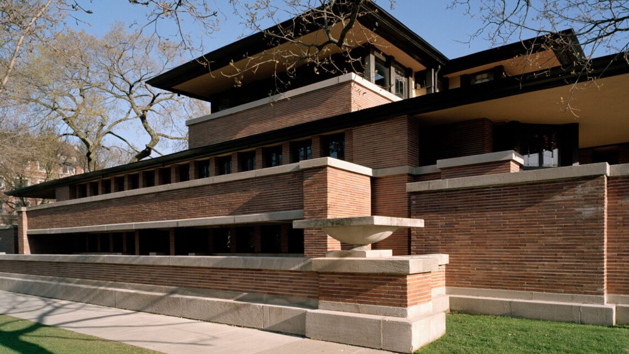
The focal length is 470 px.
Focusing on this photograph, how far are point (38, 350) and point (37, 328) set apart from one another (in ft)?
10.4

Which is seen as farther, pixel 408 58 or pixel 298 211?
pixel 408 58

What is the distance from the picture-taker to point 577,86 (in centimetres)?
1182

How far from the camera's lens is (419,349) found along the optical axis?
812 cm

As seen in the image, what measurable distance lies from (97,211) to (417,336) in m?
19.1

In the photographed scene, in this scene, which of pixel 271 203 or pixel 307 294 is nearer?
pixel 307 294

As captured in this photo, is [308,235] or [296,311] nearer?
[296,311]

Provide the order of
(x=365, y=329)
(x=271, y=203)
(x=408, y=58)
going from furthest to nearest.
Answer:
1. (x=408, y=58)
2. (x=271, y=203)
3. (x=365, y=329)

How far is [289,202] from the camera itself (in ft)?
47.4

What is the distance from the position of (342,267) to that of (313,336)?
158 cm

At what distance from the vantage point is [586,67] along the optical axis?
10.1m

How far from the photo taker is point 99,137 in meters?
38.9

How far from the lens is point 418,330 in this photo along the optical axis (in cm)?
820

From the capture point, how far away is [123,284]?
15242mm

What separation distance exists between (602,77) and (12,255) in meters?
24.1

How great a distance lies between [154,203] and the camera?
1970 centimetres

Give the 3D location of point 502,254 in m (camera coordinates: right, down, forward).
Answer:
(4.38, 1.80, 10.90)

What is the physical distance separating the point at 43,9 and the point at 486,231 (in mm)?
10670

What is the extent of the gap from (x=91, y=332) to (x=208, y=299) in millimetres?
2783

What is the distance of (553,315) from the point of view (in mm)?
9875

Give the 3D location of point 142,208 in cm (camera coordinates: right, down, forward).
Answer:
(-748, 136, 2027)

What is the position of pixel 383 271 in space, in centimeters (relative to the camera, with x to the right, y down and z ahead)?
(128, 177, 870)

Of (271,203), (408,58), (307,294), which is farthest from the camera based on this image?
(408,58)
